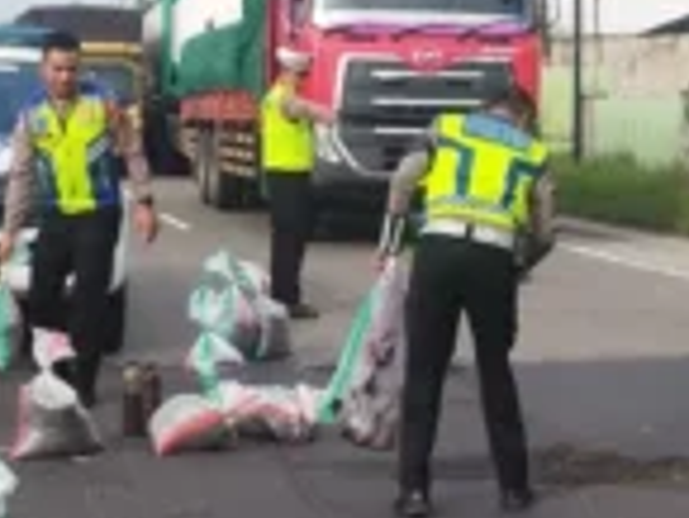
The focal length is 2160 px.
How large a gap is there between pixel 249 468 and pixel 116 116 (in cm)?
219

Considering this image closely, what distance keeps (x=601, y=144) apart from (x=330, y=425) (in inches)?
1060

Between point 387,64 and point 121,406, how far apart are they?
10.5 metres

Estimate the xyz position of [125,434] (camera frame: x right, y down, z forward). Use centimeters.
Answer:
(-93, 75, 920)

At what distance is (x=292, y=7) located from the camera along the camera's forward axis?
2070 centimetres

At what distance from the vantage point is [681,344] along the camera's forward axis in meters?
12.6

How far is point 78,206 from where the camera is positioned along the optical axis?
9.54 m

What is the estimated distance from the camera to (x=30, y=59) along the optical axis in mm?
13076

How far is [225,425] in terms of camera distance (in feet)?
29.2

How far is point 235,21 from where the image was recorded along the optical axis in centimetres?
2659

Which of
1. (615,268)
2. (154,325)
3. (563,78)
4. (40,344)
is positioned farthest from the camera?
(563,78)

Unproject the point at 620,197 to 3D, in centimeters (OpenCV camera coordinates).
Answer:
(330, -74, 2604)

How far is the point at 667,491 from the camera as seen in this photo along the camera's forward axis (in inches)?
318

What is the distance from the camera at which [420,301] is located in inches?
300

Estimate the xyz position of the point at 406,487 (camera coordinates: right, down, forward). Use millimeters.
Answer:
(215, 796, 7574)

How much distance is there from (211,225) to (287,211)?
10.5 meters

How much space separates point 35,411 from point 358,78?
1146 centimetres

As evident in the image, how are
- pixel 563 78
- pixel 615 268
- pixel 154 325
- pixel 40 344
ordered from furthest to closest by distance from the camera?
pixel 563 78
pixel 615 268
pixel 154 325
pixel 40 344

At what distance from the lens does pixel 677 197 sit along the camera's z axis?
24.7 meters

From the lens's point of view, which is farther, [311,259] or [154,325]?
[311,259]

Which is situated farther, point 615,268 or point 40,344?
point 615,268

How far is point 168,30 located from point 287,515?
2806cm
